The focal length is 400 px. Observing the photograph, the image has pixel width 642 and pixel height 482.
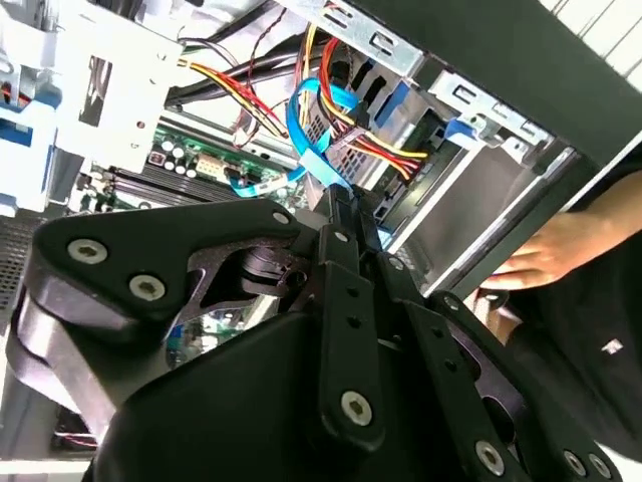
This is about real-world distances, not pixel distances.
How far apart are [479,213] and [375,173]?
97mm

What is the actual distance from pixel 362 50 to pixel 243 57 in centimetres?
17.5

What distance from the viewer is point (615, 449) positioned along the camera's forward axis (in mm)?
617

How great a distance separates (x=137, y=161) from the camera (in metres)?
0.17

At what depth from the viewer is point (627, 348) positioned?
60.3cm

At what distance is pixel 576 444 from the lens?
3.35 inches

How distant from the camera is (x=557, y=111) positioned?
0.19 m

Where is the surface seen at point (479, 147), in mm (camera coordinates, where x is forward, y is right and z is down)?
(216, 88, -50)

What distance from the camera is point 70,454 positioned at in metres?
0.32

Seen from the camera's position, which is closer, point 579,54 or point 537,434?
point 537,434

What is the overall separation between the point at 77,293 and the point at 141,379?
0.02 meters

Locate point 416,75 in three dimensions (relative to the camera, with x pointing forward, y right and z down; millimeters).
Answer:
(167, 41, -69)

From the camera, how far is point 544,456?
3.20 inches

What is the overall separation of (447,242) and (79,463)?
0.34m

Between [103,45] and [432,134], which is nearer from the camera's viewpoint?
[103,45]

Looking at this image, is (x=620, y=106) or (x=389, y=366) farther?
(x=620, y=106)

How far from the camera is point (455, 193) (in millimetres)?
304

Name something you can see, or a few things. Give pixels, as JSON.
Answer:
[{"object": "light blue data cable", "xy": [301, 131]}]
